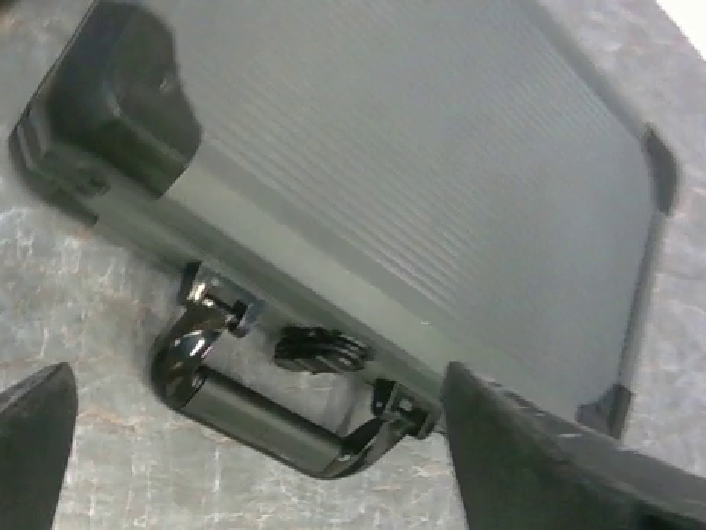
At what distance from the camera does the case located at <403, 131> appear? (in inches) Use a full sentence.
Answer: The camera sees the case located at <403, 131> at a depth of 11.2 inches.
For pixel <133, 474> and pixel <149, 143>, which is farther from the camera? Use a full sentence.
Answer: Out of pixel <133, 474> and pixel <149, 143>, the one further from the camera is pixel <133, 474>.
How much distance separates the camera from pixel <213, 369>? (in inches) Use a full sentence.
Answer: From the lens, pixel <213, 369> is about 12.7 inches away.
